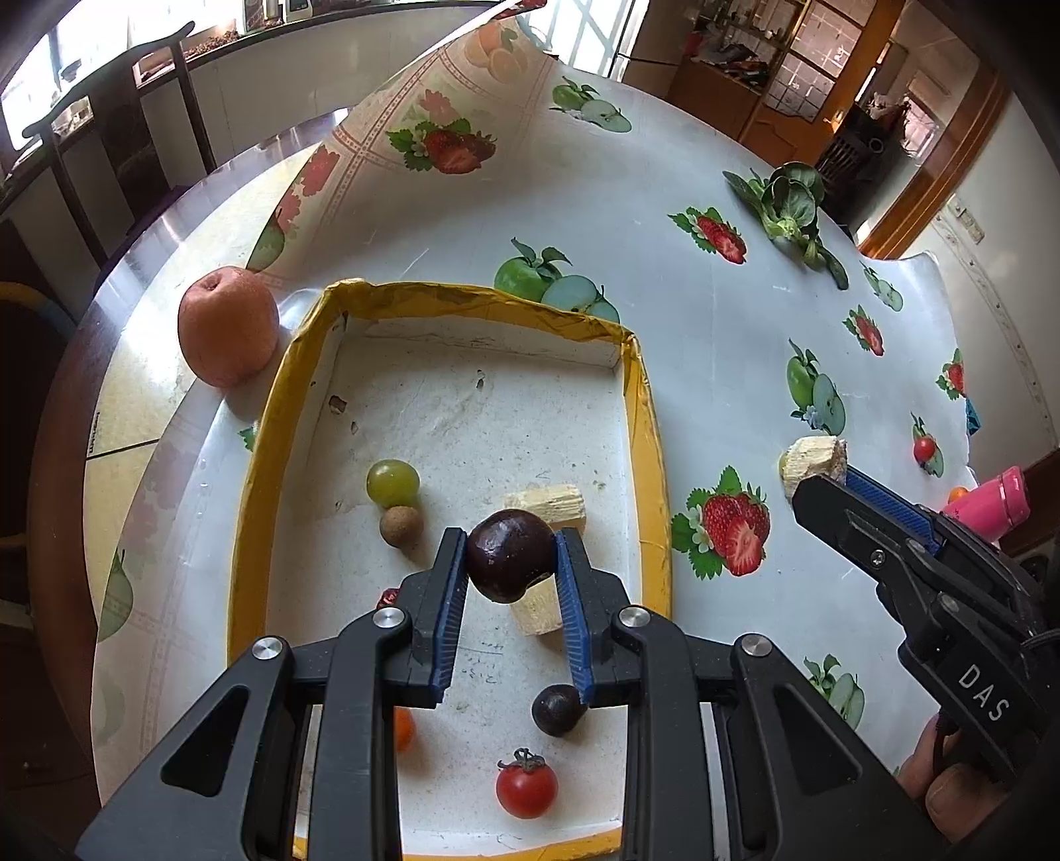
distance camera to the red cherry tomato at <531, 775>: 5.3 inches
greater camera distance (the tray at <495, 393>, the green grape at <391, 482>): the tray
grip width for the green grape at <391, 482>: 1.0 inches
